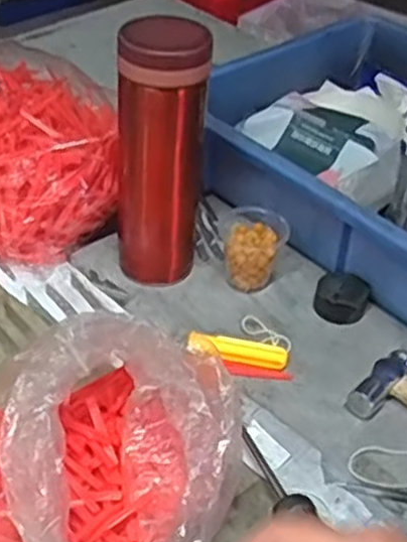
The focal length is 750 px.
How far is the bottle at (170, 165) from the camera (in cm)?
53.8
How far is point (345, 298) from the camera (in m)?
0.549
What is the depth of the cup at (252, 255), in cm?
57.8
